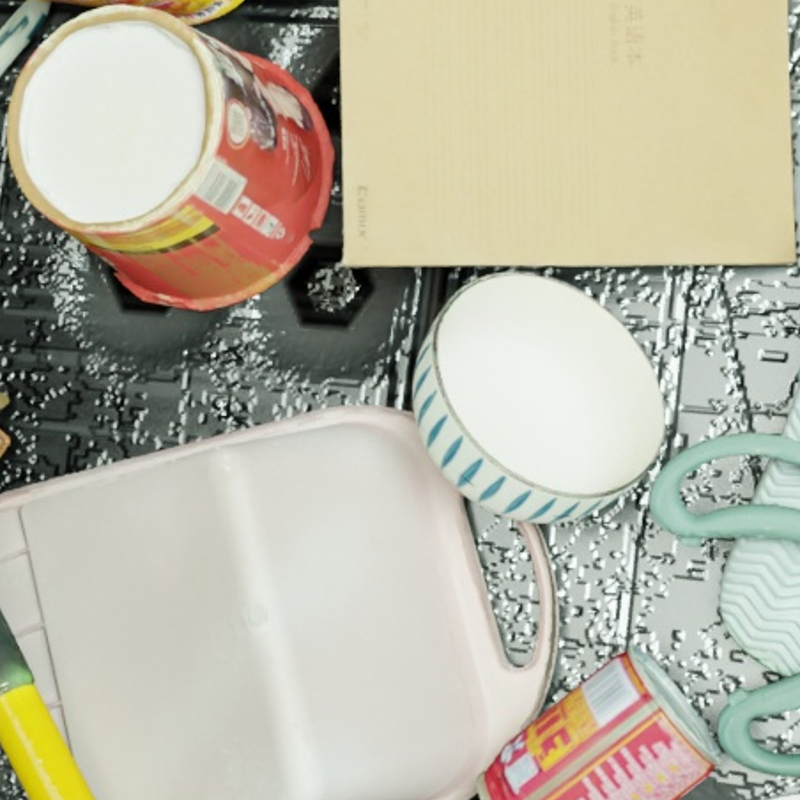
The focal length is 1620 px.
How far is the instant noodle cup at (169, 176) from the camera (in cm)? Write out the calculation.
Endpoints: (6, 155), (334, 155)
Actual size ≈ 15.8 cm
Apparent size = 334 − 6 = 328 px
Depth = focal length × actual size ÷ apparent size = 1620 × 15.8 ÷ 328 = 78.0 cm
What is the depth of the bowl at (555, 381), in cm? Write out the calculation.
Endpoints: (412, 401), (665, 401)
Actual size ≈ 11.5 cm
Apparent size = 665 − 412 = 253 px
Depth = focal length × actual size ÷ apparent size = 1620 × 11.5 ÷ 253 = 73.6 cm
